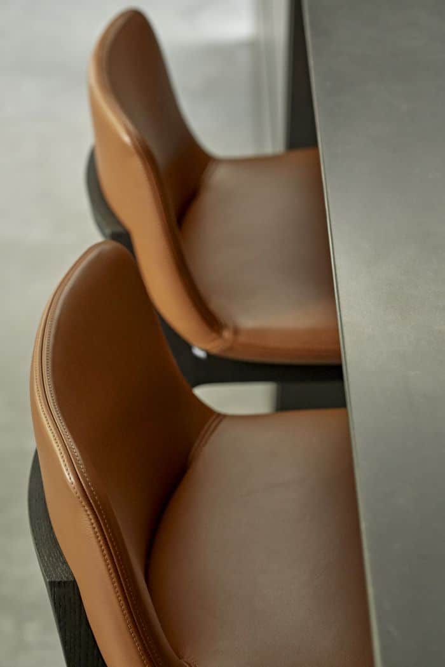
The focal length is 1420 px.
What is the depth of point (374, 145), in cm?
220.4
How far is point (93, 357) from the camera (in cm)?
195.9
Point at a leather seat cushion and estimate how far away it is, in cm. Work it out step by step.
Pixel: (265, 256)
Endpoints: (243, 159), (288, 361)
Size in pixels = √((288 - 243)² + (361 - 159)²) = 207 px
Physical size ≈ 38.2 cm
Depth = focal length · physical size / size in pixels = 1420 · 38.2 / 207 = 262.0 cm
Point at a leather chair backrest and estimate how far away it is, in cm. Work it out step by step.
Pixel: (148, 168)
Endpoints: (116, 18), (193, 343)
Size in pixels = √((193 - 116)² + (343 - 18)²) = 334 px
Physical size ≈ 57.5 cm
Depth = focal length · physical size / size in pixels = 1420 · 57.5 / 334 = 244.5 cm
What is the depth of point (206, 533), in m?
2.107
